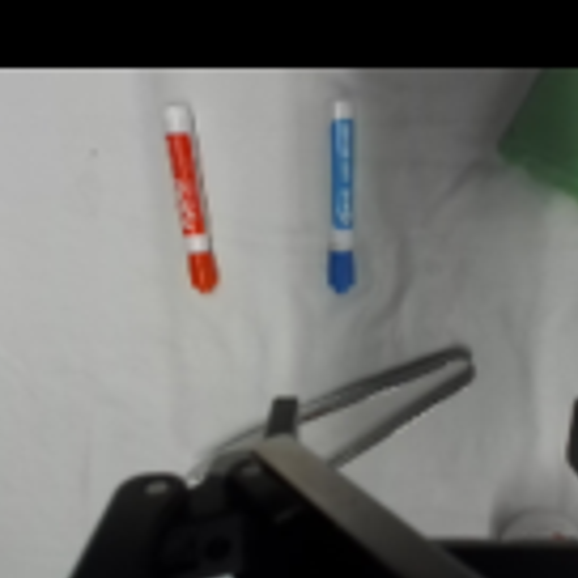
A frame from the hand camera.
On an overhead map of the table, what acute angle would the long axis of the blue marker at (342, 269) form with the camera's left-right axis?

88°

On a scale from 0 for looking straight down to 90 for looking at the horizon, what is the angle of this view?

14°

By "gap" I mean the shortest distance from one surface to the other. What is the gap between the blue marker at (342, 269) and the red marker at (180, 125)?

8.1 cm

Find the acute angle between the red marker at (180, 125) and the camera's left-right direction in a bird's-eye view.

83°

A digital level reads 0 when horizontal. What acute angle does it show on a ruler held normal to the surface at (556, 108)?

42°

